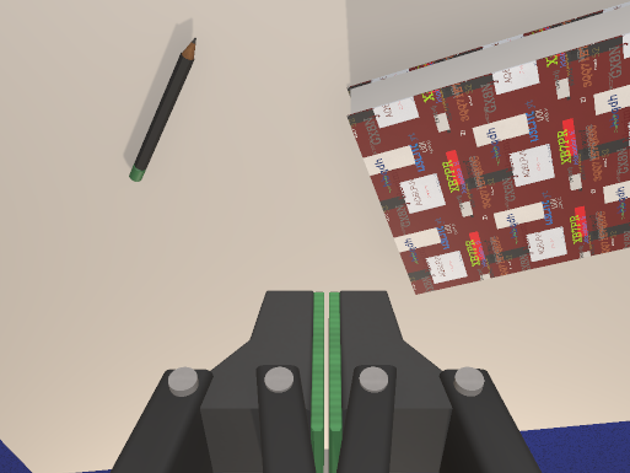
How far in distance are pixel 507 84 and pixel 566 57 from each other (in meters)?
0.033

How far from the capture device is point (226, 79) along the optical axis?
392 mm

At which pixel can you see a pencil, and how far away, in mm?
(163, 112), 400 mm

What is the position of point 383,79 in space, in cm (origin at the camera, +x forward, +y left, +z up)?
(38.7, -4.2, 9.5)

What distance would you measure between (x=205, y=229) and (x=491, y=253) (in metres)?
0.204

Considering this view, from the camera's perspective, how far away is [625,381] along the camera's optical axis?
0.577 m

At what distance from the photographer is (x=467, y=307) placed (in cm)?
52.0

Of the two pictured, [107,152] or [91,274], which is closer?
[107,152]

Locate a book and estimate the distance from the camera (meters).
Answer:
(554, 140), 0.372 meters

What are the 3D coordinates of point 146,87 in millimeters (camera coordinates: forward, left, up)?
(398, 104, 92)

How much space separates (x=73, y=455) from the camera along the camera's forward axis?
27.28 inches

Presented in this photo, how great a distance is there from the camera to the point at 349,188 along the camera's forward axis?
0.444 metres

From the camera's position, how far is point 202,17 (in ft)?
1.203

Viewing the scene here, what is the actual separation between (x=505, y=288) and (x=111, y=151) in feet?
1.015

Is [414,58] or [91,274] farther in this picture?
[91,274]

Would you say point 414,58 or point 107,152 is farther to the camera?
point 107,152

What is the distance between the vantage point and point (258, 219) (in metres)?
0.466

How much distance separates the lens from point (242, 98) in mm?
401

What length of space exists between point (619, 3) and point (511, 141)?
95mm
